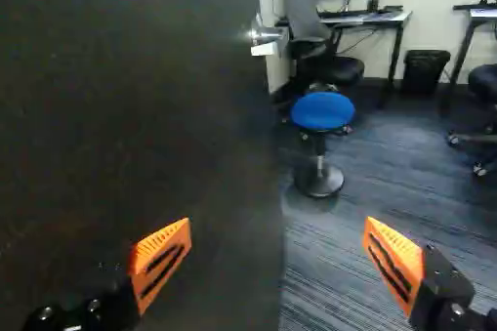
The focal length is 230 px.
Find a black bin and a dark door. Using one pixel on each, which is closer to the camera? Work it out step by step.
Black bin: at (426, 71), depth ≈ 215.3 cm
Dark door: at (135, 84), depth ≈ 17.7 cm
Compare the depths: 17.7 < 215.3
Answer: dark door
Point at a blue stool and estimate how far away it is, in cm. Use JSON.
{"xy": [321, 109], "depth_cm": 116.6}
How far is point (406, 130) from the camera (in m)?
1.90
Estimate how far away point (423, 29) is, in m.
2.17
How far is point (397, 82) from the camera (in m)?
2.52
